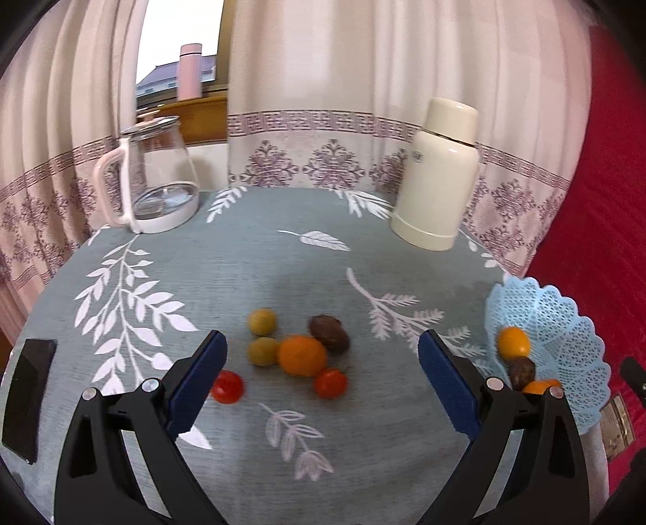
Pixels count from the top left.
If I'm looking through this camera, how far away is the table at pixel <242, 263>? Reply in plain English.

Measured from the camera, the table at pixel <242, 263> is 12.3 in away.

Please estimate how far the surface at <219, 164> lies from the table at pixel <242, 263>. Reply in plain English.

Taking depth into account, the surface at <219, 164> and the table at pixel <242, 263> are 14.5 in apart.

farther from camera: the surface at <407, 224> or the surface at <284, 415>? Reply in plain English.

Ranking the surface at <407, 224> and the surface at <284, 415> by depth, the farther comes out as the surface at <407, 224>.

